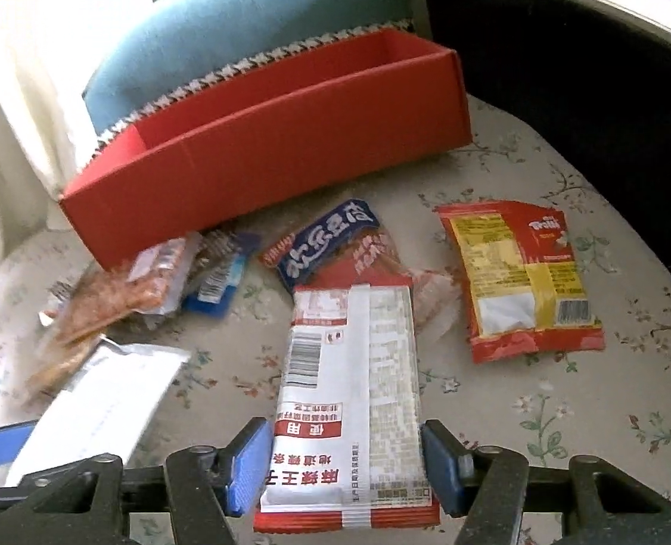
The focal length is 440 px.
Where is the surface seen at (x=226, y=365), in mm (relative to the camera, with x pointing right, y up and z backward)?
(-63, -52, -248)

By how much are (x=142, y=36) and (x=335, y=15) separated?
19.1 centimetres

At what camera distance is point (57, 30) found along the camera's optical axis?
0.331 metres

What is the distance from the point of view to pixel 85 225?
271 mm

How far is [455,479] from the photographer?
0.091 metres

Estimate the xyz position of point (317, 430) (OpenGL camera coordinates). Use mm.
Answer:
(-6, -49, -134)

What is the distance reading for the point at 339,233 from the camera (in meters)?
0.258

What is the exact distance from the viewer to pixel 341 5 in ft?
1.266

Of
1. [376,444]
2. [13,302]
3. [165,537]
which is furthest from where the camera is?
[13,302]

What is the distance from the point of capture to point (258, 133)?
0.848 ft

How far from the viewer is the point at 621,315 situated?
20.0 cm

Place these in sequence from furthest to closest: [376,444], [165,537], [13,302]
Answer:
[13,302]
[165,537]
[376,444]

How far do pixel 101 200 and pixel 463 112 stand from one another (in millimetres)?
242

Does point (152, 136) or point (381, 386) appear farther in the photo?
point (152, 136)

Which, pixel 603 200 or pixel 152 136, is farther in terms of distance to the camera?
pixel 152 136

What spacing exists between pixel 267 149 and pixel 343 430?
18.8cm

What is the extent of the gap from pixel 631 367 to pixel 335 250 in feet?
0.565

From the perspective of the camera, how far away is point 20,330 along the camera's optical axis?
1.092 feet

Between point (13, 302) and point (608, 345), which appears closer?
point (608, 345)

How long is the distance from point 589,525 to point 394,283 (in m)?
0.175

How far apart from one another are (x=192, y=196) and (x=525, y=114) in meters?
0.255

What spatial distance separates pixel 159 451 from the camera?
8.67 inches

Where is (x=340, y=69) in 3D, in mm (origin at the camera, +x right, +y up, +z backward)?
(4, 199, -404)
